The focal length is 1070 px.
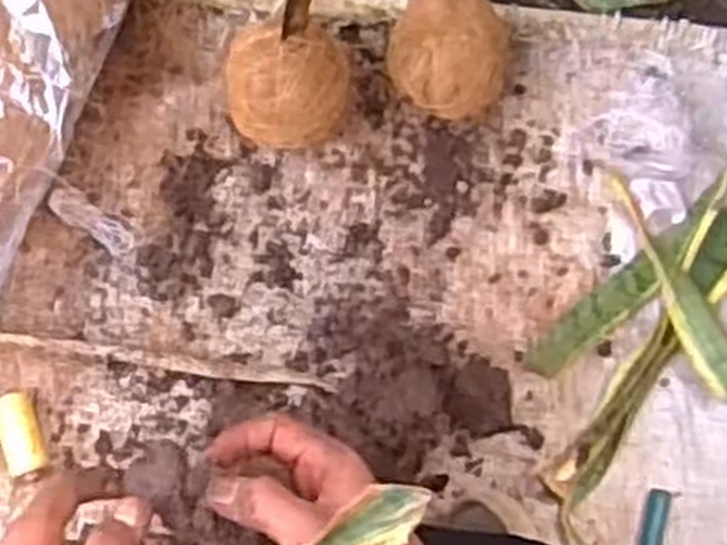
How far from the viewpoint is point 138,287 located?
0.717 metres

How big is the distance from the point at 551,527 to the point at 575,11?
0.361 m

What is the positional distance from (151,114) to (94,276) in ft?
0.394

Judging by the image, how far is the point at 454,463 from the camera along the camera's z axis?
2.316ft

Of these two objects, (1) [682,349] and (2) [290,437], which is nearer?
(2) [290,437]

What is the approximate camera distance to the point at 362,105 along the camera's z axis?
2.495 feet

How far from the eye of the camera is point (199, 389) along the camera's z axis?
70.0 centimetres

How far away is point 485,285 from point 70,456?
0.300 metres

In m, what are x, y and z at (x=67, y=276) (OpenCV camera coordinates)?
(-0.201, 0.003, 0.712)

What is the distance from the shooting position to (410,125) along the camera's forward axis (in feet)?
2.495

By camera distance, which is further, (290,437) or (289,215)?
(289,215)

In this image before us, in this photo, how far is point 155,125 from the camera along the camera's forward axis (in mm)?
738

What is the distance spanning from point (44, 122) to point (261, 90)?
0.458ft

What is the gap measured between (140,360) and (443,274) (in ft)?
0.698

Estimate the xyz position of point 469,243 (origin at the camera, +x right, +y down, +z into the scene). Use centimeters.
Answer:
(7.2, -2.0, 75.0)

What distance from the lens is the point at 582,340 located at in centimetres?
73.9

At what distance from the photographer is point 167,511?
50.7cm

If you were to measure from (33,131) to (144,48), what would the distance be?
0.114m

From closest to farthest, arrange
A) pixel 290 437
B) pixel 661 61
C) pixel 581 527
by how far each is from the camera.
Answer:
pixel 290 437 → pixel 581 527 → pixel 661 61

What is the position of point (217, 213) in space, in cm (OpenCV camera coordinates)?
(-10.1, -4.1, 73.4)

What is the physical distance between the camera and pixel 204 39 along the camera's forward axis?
2.467 ft

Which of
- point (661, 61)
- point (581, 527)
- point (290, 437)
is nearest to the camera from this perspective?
point (290, 437)
